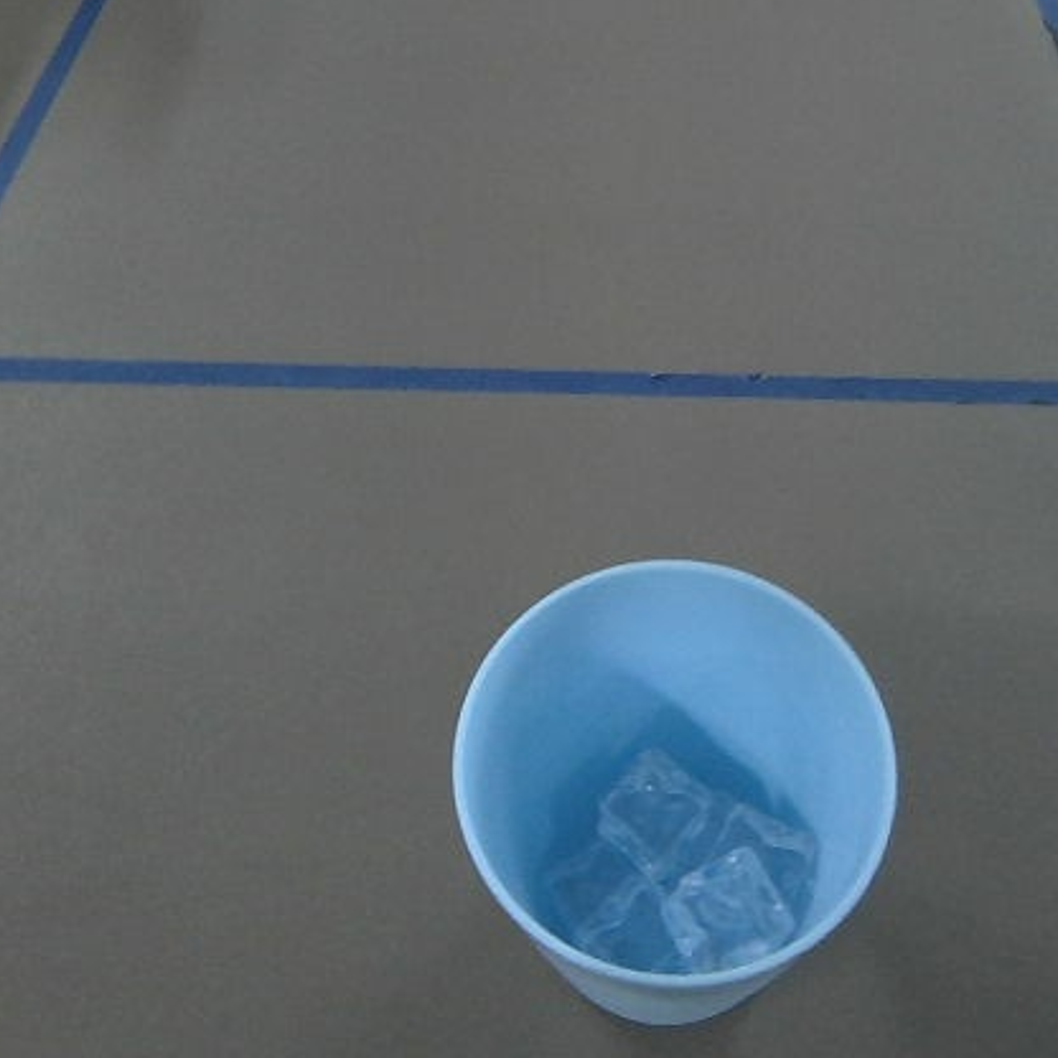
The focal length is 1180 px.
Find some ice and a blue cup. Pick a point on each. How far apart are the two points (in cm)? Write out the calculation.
Ice: pixel (728, 916), depth ≈ 23.5 cm
Blue cup: pixel (693, 662), depth ≈ 24.7 cm
Offset in the image plane ≈ 4.9 cm
Depth offset = 24.7 − 23.5 = 1.2 cm
Total distance = √(offset in the image plane² + depth offset²) = √(4.9² + 1.2²) = 5.0 cm
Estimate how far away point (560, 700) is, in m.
0.240
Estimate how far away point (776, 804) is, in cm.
25.9
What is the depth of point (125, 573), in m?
0.323
